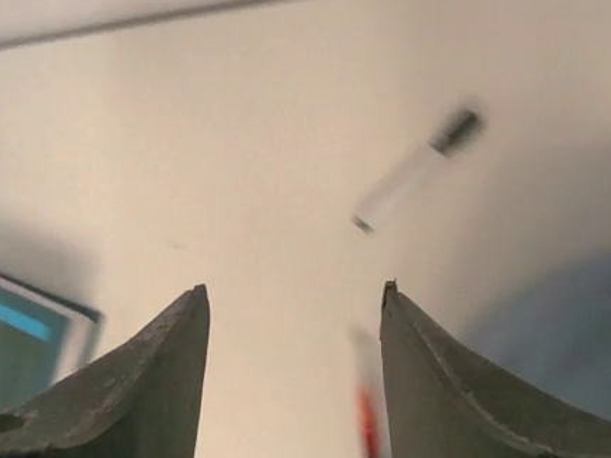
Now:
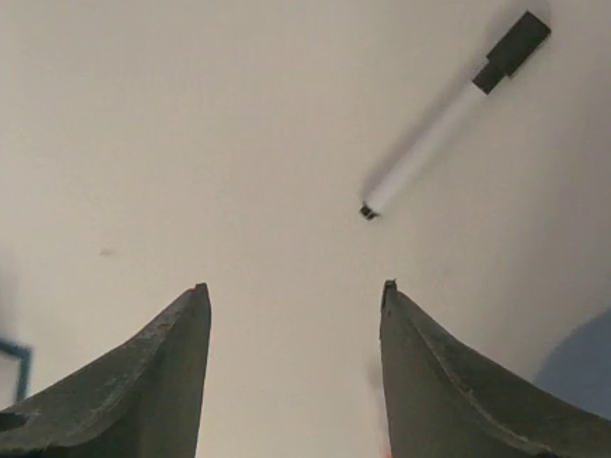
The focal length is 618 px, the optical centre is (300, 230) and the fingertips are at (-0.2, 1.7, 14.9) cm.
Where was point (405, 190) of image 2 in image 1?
[391, 214]
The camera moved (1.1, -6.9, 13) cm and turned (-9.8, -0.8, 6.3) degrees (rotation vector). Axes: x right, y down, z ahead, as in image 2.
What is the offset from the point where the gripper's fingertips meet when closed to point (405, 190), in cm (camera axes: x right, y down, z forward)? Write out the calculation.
Same point in image 1: (391, 214)
Lens distortion: small
Without the rotation = (391, 214) rotated by (9.8, 0.8, -6.3) degrees = (394, 96)
Shift in y = 96 - 190 = -94 px
Pixels from centre = 96 - 230 = -134 px
Depth = (focal length * move down - pixels from centre * move ahead) / shift = (618 * (-6.9) - (-134) * 13) / (-94) = (-4264.2 - (-1742)) / (-94) = -2522.2 / (-94) = 26.8 cm
Right of the camera = (x - centre x) * depth / focal length = (405 - 300) * 26.8 / 618 = 4.6 cm
Down from the camera = (y - centre y) * depth / focal length = (190 - 230) * 26.8 / 618 = -1.7 cm
From the fingertips = (right, down, depth) - fingertips = (4.6, -1.7, 26.8) - (-0.2, 1.7, 14.9) = (4.8, -3.4, 11.9) cm
If I closed now, would that point be between the fingertips? no
